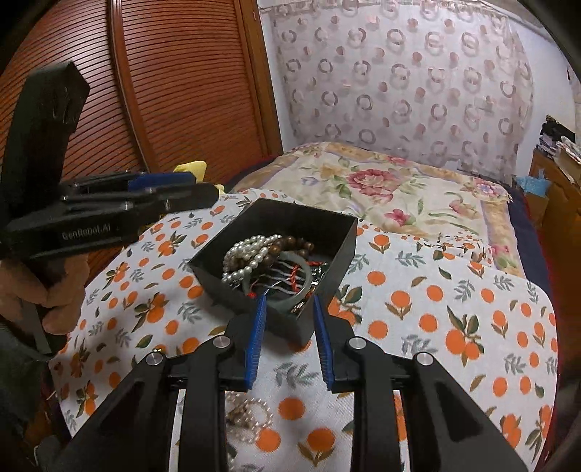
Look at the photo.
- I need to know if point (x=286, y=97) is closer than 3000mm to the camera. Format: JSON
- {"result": true}
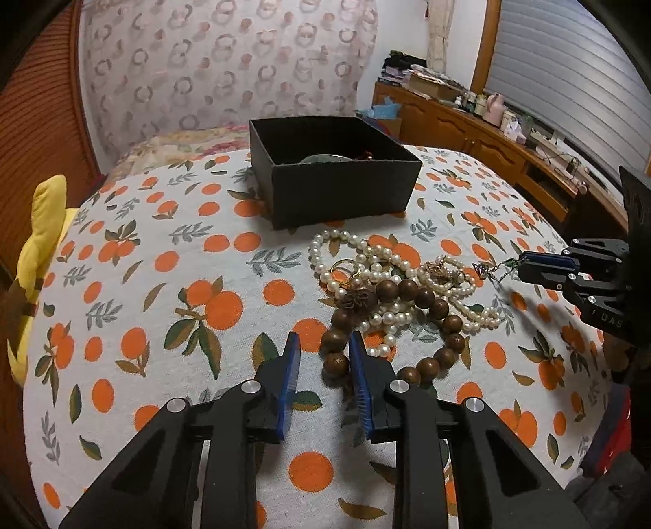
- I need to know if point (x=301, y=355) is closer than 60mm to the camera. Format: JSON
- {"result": false}
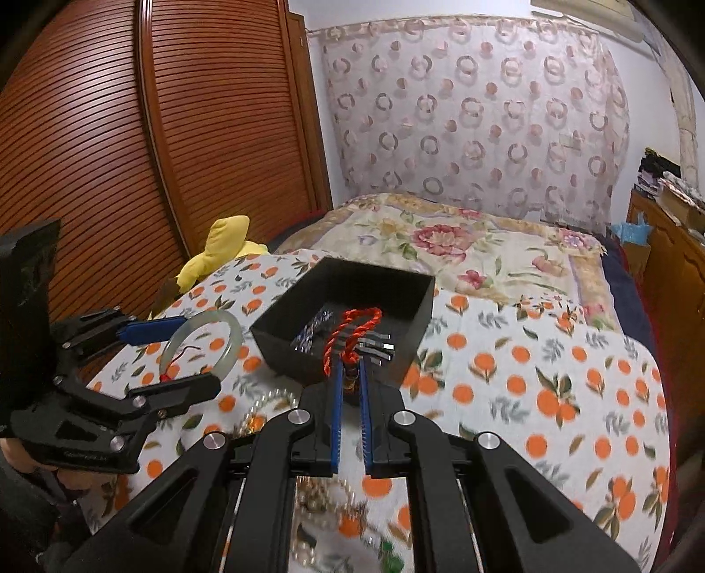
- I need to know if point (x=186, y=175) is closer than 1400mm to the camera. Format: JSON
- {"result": true}
